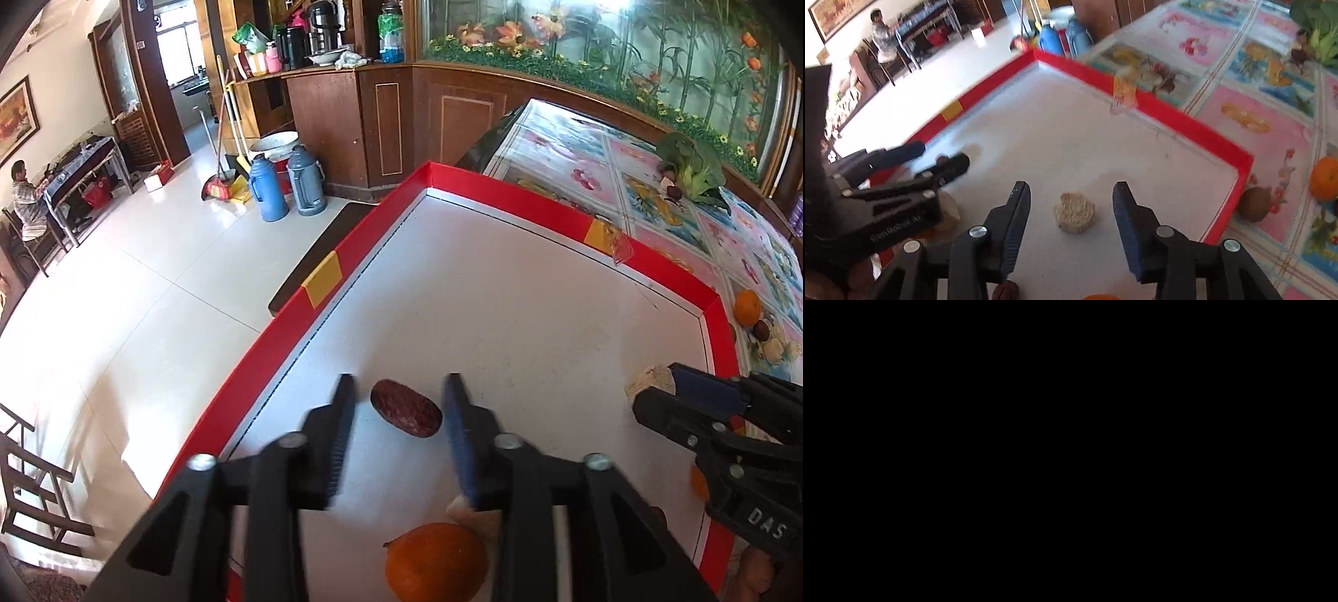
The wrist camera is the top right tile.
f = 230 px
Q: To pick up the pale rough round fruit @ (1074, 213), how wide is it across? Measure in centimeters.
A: Somewhere near 2.4 cm.
